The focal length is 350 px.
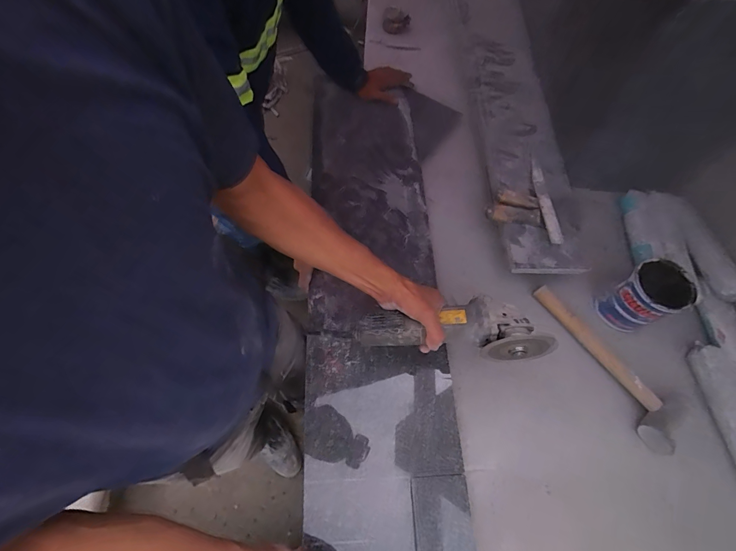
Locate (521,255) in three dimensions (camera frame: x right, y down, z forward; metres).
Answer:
(0.302, -0.039, 0.695)

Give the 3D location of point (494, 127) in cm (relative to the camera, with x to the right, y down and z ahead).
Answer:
(31.3, -36.6, 87.4)

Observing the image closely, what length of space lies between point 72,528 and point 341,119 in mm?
913

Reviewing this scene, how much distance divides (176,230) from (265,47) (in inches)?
25.36

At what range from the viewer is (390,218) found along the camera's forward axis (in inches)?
31.27

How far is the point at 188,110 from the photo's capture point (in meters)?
0.232

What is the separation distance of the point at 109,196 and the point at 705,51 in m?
0.933

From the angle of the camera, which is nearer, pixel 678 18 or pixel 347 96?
pixel 678 18

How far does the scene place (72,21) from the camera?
16.2cm

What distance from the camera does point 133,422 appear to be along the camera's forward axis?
252 millimetres

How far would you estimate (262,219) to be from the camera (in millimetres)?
435

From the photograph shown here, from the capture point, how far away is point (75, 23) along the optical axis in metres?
0.162

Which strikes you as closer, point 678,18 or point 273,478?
point 678,18

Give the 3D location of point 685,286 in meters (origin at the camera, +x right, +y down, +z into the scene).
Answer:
(0.567, 0.019, 0.632)

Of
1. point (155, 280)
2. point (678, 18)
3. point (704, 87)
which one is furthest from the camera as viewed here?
point (704, 87)

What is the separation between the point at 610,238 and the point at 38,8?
0.882 metres

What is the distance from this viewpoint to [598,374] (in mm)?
650

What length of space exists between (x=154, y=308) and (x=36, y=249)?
87mm

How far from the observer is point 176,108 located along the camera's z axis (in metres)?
0.223

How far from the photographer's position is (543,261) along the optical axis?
677 mm

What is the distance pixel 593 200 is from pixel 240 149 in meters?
0.793

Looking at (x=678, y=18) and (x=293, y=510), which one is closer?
(x=678, y=18)

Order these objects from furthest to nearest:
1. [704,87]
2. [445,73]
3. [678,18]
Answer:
[445,73] → [704,87] → [678,18]
